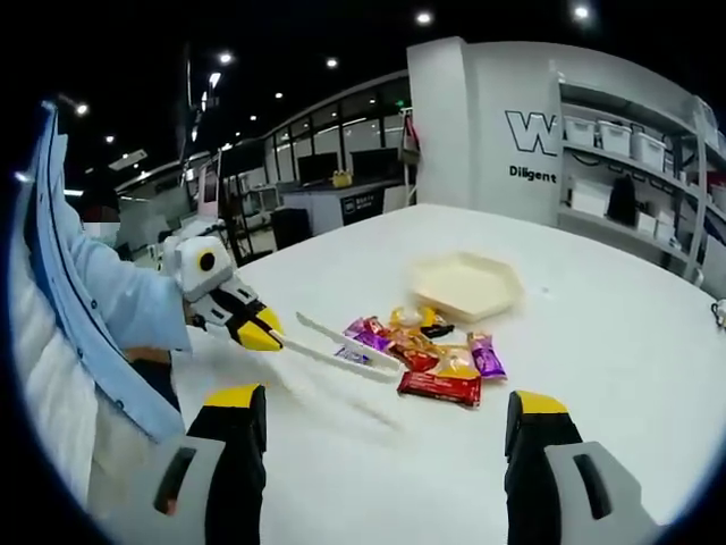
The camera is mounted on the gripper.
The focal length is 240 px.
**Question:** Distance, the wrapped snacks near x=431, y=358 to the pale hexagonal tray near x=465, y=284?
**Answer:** Roughly 21.1 cm

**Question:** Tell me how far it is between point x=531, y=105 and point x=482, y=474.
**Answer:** Roughly 284.5 cm

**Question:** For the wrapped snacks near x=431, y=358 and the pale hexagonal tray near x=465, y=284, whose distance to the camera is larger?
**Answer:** The pale hexagonal tray

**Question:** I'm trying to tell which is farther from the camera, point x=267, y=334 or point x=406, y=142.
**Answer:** Point x=406, y=142

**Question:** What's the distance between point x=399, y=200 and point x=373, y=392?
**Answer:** Roughly 259.3 cm

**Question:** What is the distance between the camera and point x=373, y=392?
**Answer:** Roughly 26.0 cm

